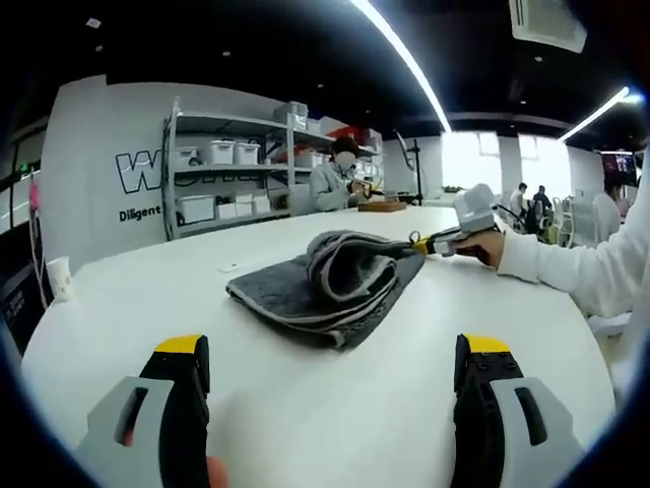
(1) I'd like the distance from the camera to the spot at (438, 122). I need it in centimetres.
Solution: 448.7
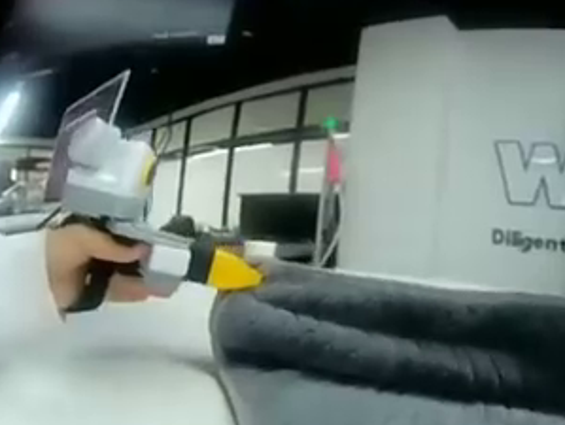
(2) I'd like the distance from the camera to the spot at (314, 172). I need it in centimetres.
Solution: 416.1
